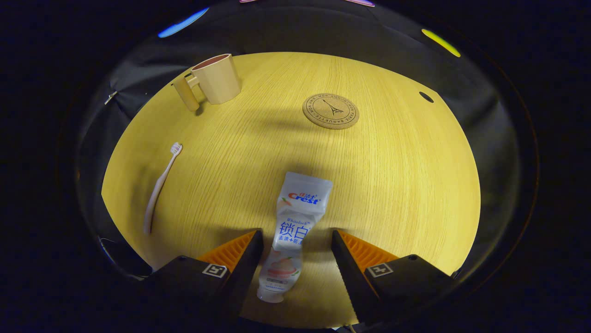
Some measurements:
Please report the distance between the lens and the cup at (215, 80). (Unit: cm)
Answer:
It's 17.5 centimetres away.
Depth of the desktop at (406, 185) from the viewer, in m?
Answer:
Roughly 0.158 metres.
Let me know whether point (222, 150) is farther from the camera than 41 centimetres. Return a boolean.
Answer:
False
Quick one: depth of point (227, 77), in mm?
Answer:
That's 184 millimetres.
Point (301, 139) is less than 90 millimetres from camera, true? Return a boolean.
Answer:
False
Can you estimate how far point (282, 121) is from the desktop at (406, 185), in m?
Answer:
Straight line: 0.198 metres.
